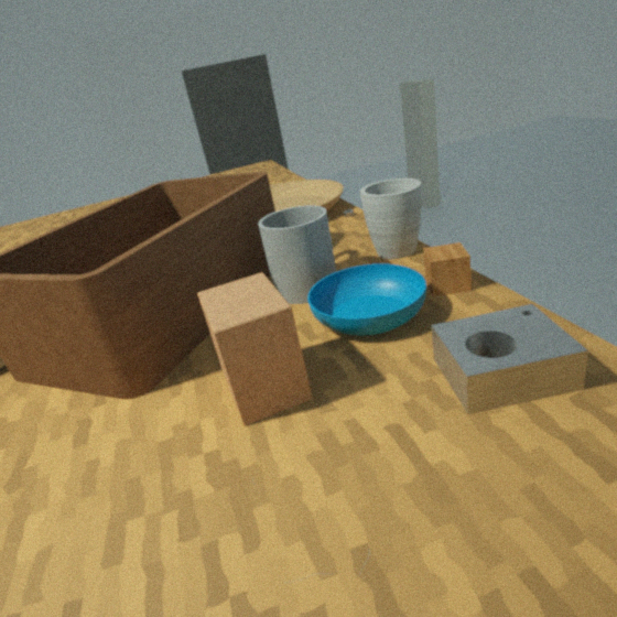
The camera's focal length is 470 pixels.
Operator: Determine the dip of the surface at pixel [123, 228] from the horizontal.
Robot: 90°.
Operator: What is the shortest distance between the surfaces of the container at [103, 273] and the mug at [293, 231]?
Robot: 27 millimeters.
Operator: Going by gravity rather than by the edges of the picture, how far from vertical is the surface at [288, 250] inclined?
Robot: 0°.
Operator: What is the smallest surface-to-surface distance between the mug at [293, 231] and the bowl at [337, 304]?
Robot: 13 millimeters.
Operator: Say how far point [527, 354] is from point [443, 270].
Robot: 146 millimeters.
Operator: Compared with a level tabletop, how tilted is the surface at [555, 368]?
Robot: 90°.
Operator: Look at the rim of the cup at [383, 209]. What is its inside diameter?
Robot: 54 millimeters.
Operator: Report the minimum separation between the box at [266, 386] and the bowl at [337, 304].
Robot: 36 millimeters.
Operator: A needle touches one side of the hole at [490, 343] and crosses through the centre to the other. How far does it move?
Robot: 31 millimeters.
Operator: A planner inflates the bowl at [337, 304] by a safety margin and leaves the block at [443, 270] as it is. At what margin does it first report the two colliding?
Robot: 12 millimeters.
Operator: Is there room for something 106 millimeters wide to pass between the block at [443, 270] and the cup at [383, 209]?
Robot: No.
